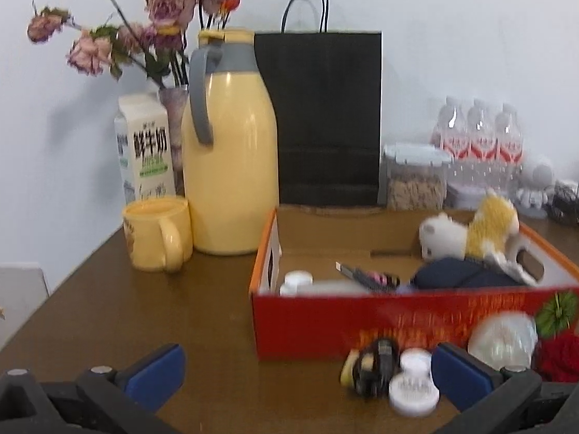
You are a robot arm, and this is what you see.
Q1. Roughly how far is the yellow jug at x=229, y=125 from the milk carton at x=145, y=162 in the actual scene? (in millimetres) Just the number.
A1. 184

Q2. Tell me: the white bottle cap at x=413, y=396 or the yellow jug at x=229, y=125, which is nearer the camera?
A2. white bottle cap

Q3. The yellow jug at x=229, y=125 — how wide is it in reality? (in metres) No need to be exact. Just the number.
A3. 0.13

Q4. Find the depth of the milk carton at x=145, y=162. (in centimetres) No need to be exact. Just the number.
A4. 57

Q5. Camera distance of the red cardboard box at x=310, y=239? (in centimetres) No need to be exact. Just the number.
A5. 53

